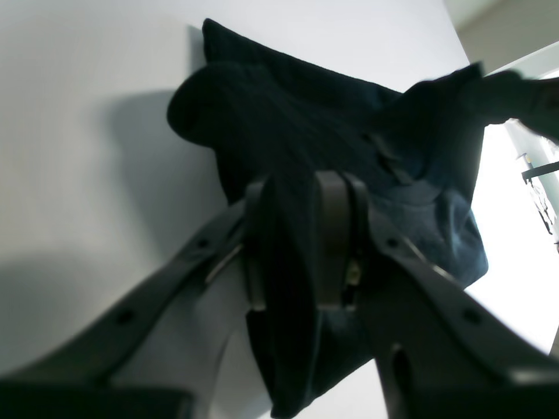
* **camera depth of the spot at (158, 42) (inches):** 8
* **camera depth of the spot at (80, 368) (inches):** 2
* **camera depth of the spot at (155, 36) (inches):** 8
